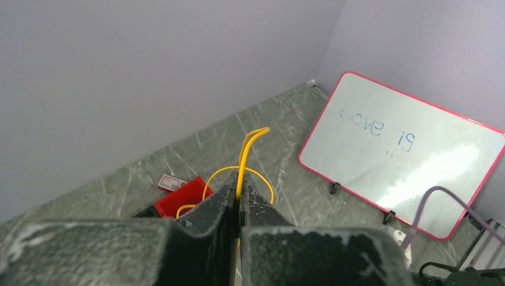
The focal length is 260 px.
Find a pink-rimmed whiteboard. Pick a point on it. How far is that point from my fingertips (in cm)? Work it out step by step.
Where the fingertips would meet: at (241, 174), depth ≈ 14.9 cm
Pink-rimmed whiteboard: at (390, 145), depth ≈ 67.1 cm
Forward = object depth - fingertip depth = 67.1 - 14.9 = 52.2 cm
Right of the fingertips ≈ 36.9 cm
Down from the fingertips ≈ -1.5 cm
Straight-line distance = √(forward² + right² + down²) = √(52.2² + 36.9² + (-1.5)²) = 63.9 cm
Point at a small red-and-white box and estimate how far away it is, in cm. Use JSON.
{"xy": [169, 184], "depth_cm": 66.0}
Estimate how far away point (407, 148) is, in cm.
65.8
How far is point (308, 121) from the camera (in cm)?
87.0
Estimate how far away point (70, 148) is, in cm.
55.7
